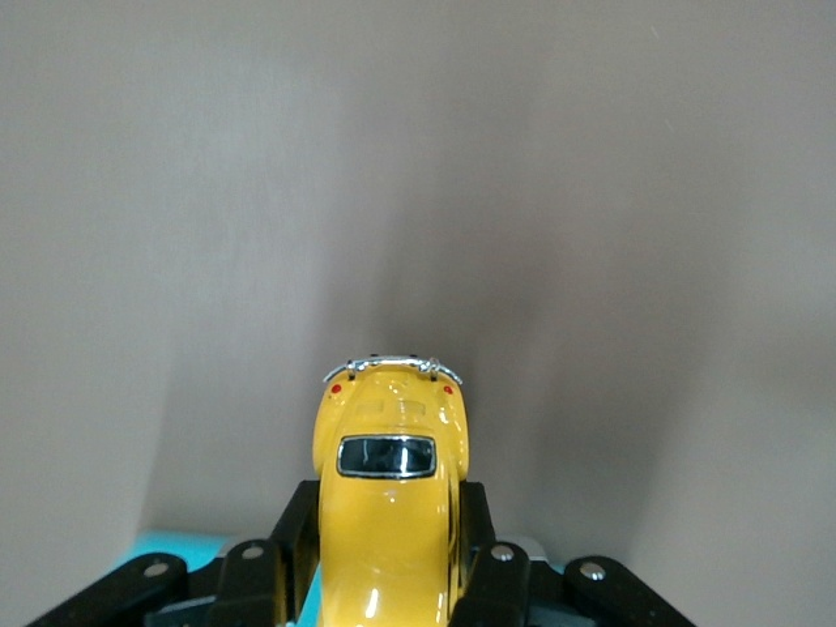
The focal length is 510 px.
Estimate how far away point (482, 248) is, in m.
0.31
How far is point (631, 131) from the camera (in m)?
0.31
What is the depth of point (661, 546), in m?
0.36
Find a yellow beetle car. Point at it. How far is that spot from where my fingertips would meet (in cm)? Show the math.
Where the fingertips would meet: pixel (390, 510), depth ≈ 16.4 cm
Yellow beetle car: pixel (389, 431), depth ≈ 12.9 cm
Forward = object depth − fingertip depth = 12.9 − 16.4 = -3.5 cm
Right of the fingertips ≈ 0.2 cm
Down from the fingertips ≈ -3.4 cm
Distance = √(forward² + right² + down²) = √((-3.5)² + 0.2² + (-3.4)²) = 4.9 cm
